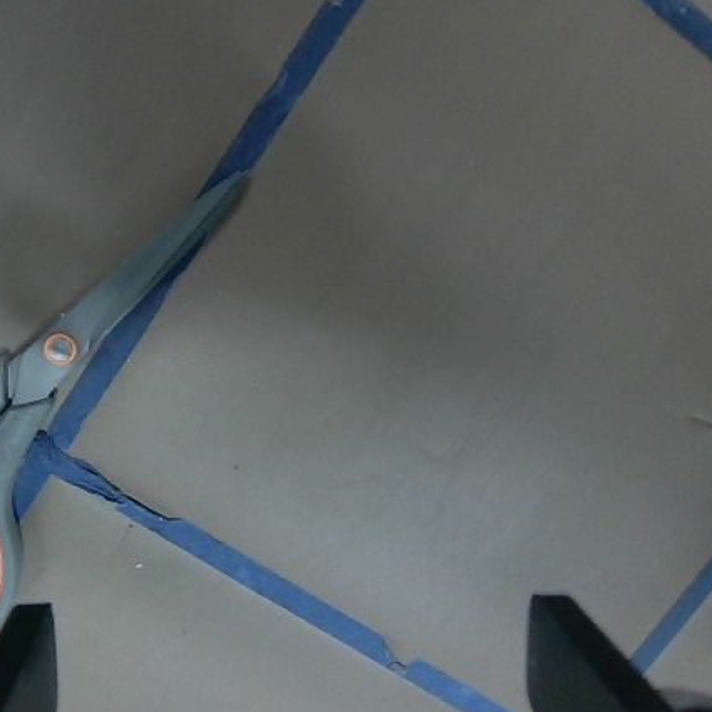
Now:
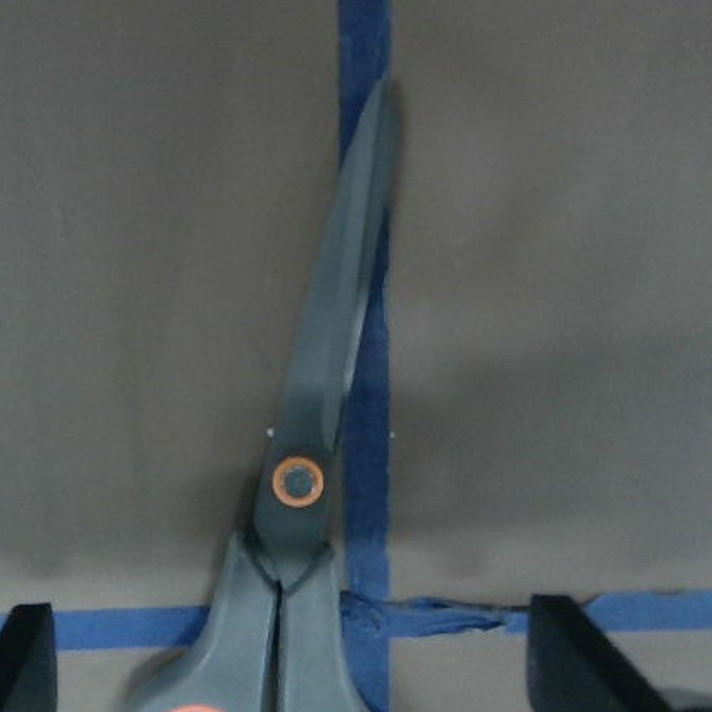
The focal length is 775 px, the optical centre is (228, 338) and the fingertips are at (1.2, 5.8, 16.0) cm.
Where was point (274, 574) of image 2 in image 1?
[11, 393]
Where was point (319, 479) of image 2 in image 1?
[72, 355]
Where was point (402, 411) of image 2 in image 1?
[143, 352]
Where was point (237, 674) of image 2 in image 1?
out of view
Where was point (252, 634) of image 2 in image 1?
out of view
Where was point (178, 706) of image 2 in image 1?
out of view
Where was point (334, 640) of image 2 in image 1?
[20, 450]
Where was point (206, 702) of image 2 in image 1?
out of view
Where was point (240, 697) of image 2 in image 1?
out of view
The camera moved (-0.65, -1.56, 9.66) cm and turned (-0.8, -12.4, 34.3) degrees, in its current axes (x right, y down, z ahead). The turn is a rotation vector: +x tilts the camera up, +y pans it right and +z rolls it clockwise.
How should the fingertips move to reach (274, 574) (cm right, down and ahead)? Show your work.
In image 1: (11, 393)
Lens distortion: small
Without the rotation = (11, 393) rotated by (0.8, 12.4, -34.3) degrees = (238, 443)
Parallax in y = 443 − 574 = -131 px
Pixels from centre = 443 − 338 = 105 px
Depth = (focal length × move down − pixels from centre × move ahead) / parallax = (775 × (-1.56) − 105 × 9.66) / (-131) = (-1209 − 1014.3) / (-131) = -2223.3 / (-131) = 17.0 cm
Right of the camera = (x − centre x) × depth / focal length = (274 − 228) × 17.0 / 775 = 1.0 cm
Down from the camera = (y − centre y) × depth / focal length = (574 − 338) × 17.0 / 775 = 5.2 cm
From the fingertips = (right, down, depth) − fingertips = (1.0, 5.2, 17.0) − (1.2, 5.8, 16.0) = (-0.2, -0.6, 1.0) cm
Between the fingers? maybe
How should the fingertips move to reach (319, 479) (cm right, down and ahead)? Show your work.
In image 1: (72, 355)
Lens distortion: small
Without the rotation = (72, 355) rotated by (0.8, 12.4, -34.3) degrees = (265, 380)
Parallax in y = 380 − 479 = -99 px
Pixels from centre = 380 − 338 = 42 px
Depth = (focal length × move down − pixels from centre × move ahead) / parallax = (775 × (-1.56) − 42 × 9.66) / (-99) = (-1209 − 405.72) / (-99) = -1614.72 / (-99) = 16.3 cm
Right of the camera = (x − centre x) × depth / focal length = (319 − 228) × 16.3 / 775 = 1.9 cm
Down from the camera = (y − centre y) × depth / focal length = (479 − 338) × 16.3 / 775 = 3.0 cm
From the fingertips = (right, down, depth) − fingertips = (1.9, 3.0, 16.3) − (1.2, 5.8, 16.0) = (0.7, -2.8, 0.3) cm
Between the fingers? no
